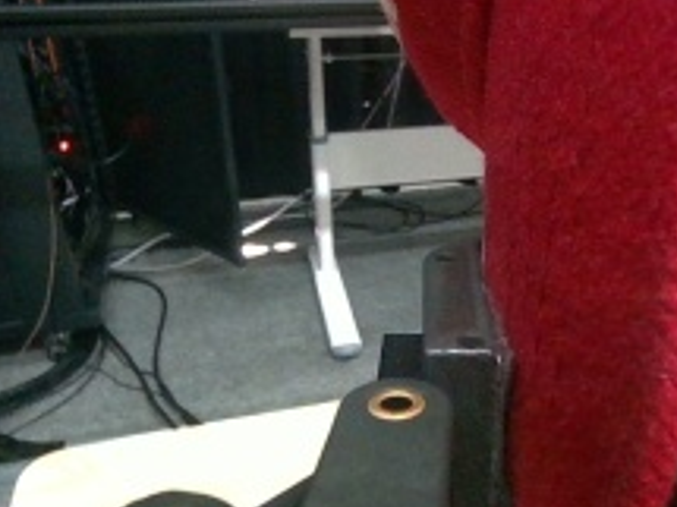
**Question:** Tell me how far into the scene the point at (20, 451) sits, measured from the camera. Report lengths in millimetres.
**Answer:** Around 1282 mm.

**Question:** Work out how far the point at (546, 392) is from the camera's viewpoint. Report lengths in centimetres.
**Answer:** Approximately 6.9 cm.

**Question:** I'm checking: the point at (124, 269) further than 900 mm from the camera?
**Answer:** yes

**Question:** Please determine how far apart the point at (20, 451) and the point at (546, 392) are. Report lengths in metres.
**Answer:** About 1.385 m, straight-line.

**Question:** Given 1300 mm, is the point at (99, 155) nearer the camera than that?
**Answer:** no

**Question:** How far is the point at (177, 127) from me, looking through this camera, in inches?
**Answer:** Roughly 64.1 in from the viewpoint.

